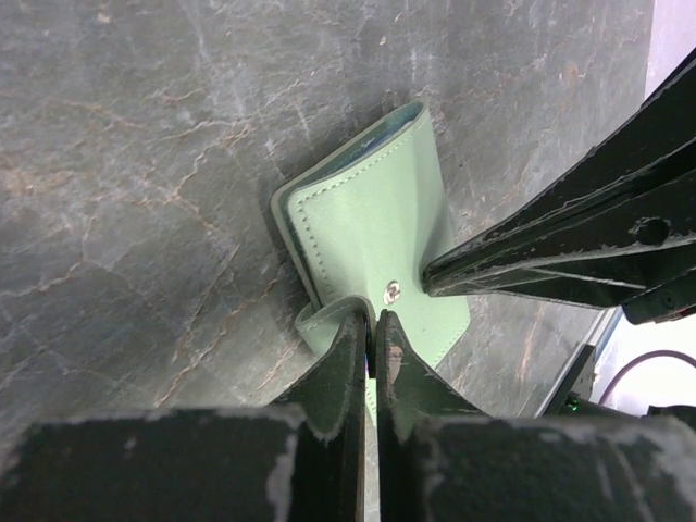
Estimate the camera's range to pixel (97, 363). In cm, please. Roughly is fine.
11 cm
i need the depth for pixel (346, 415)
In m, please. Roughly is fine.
0.07 m
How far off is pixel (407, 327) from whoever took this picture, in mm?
182 mm
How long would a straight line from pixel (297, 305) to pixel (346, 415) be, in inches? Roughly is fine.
3 in
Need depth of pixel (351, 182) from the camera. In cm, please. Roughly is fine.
15 cm
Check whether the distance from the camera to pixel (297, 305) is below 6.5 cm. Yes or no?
No
